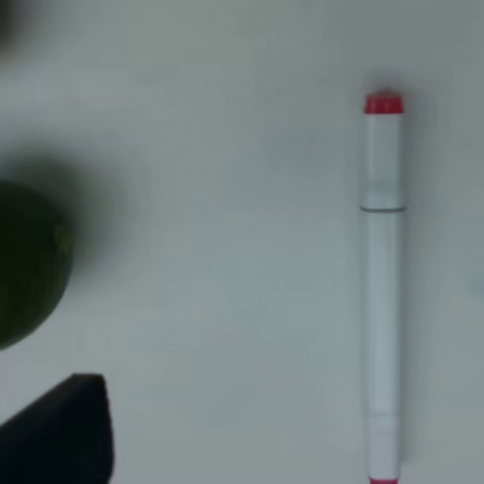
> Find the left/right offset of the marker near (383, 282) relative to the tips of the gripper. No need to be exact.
Right: 2 cm
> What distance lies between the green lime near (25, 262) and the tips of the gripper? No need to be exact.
~12 cm
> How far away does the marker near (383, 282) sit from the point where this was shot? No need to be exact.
~21 cm
